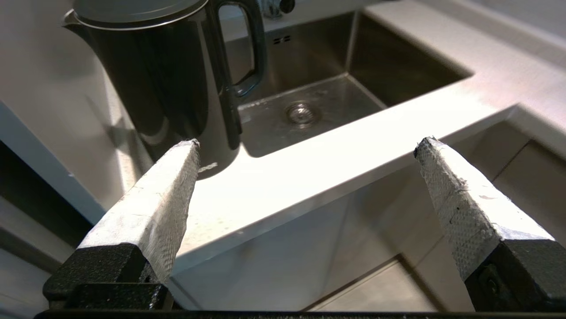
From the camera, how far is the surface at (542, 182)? About 542 mm
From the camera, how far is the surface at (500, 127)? About 559 mm
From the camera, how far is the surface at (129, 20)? About 224 mm
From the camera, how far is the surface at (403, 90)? About 719 mm
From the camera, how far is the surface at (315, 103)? About 789 mm
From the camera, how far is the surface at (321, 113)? About 765 mm
